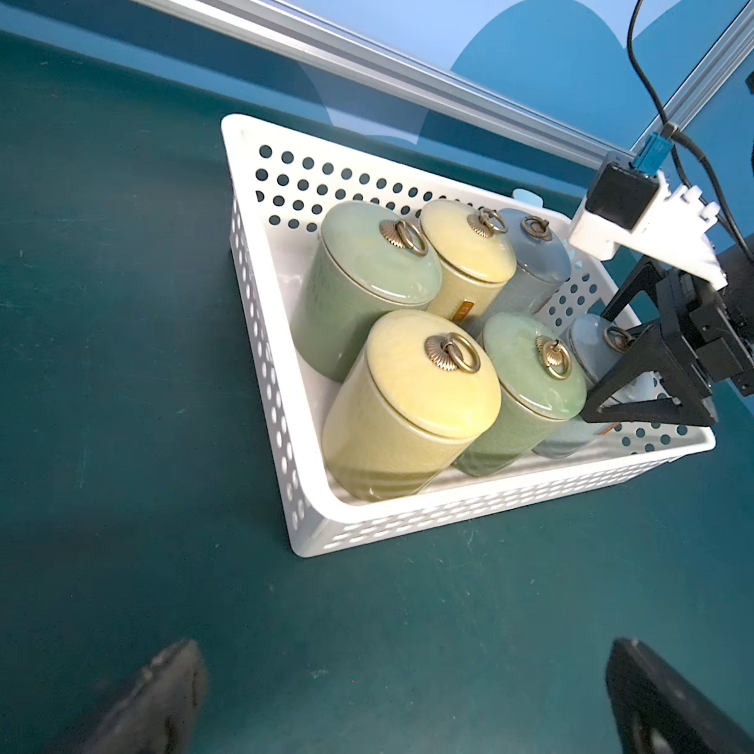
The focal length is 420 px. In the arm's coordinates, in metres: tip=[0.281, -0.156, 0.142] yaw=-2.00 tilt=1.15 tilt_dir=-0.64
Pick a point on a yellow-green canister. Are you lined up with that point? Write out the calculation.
Yellow-green canister: pixel (417, 399)
Where the gripper would land if lowered straight down: (282, 696)
Gap right in the image ≈ 0.026 m
Gap up in the image ≈ 0.104 m
Image right, in the arm's axes = (cos(yaw), sin(yaw)) = (cos(-2.00), sin(-2.00)) = (-0.416, -0.909)
Image up, in the arm's axes = (-sin(yaw), cos(yaw)) = (0.909, -0.416)
Move = gap right · image right + gap up · image up = 0.026 · (-0.416, -0.909) + 0.104 · (0.909, -0.416) = (0.084, -0.067) m
Target = tip + move = (0.281, -0.156) + (0.084, -0.067) = (0.365, -0.223) m
Distance to move = √(0.084² + (-0.067)²) = 0.107 m
Lined up (within 0.02 m)? 0.107 ≥ 0.02, so no
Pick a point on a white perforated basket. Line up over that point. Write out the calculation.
White perforated basket: pixel (296, 174)
Where the gripper would land if lowered straight down: (282, 696)
Gap right in the image ≈ -0.052 m (measured in the arm's xy plane; from this camera angle, the point appears right of the landing spot)
Gap up in the image ≈ 0.285 m
Image right, in the arm's axes = (cos(yaw), sin(yaw)) = (cos(-2.00), sin(-2.00)) = (-0.416, -0.909)
Image up, in the arm's axes = (-sin(yaw), cos(yaw)) = (0.909, -0.416)
Move = gap right · image right + gap up · image up = -0.052 · (-0.416, -0.909) + 0.285 · (0.909, -0.416) = (0.281, -0.071) m
Target = tip + move = (0.281, -0.156) + (0.281, -0.071) = (0.562, -0.227) m
Distance to move = √(0.281² + (-0.071)²) = 0.290 m
Already lined up (within 0.02 m)? 0.290 ≥ 0.02, so no
